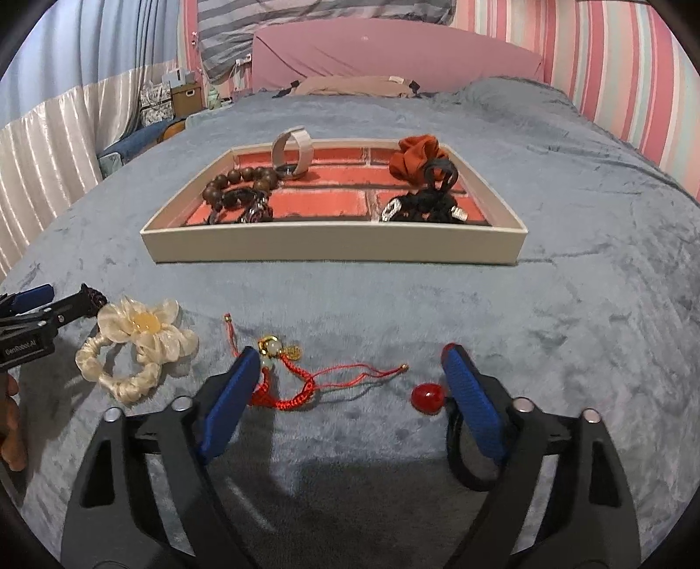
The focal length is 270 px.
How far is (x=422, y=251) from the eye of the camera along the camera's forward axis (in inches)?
7.72

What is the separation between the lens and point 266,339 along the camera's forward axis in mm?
148

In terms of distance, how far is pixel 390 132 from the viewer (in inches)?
20.19

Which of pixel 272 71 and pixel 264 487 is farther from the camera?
pixel 272 71

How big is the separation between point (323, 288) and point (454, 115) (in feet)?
3.088

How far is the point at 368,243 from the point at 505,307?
0.110m

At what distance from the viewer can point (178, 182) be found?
0.350m

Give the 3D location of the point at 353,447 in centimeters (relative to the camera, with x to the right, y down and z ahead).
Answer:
(0.1, 7.7, 10.6)

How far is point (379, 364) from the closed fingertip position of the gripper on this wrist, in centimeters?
2.1

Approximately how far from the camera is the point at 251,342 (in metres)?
0.148

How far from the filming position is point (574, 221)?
0.880 ft

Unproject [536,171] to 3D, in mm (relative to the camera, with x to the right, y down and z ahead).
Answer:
(363, -209, 405)

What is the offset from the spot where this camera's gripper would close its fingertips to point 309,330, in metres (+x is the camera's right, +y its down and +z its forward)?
(-0.025, -0.006, 0.028)

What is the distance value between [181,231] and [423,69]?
1750 millimetres

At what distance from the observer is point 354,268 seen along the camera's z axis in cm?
19.8

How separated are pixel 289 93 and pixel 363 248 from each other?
1483 millimetres

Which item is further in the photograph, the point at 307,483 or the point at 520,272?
the point at 520,272

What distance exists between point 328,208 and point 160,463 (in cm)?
25.3

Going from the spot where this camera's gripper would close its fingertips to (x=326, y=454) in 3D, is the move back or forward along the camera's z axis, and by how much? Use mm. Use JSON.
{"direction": "back", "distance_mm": 26}

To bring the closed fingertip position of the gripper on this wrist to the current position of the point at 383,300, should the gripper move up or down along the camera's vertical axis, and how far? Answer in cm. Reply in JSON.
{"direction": "up", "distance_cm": 2.2}

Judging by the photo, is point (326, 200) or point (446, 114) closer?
point (326, 200)

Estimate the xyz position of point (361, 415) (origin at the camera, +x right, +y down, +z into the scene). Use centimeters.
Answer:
(0.5, 6.6, 11.9)

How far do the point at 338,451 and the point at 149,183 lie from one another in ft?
1.665

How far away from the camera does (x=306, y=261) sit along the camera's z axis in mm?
202

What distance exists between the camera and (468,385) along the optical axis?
8.4 cm

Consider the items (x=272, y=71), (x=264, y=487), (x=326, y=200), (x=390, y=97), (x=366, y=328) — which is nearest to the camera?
(x=264, y=487)

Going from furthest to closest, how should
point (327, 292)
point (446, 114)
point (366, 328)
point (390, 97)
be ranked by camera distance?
point (390, 97), point (446, 114), point (327, 292), point (366, 328)
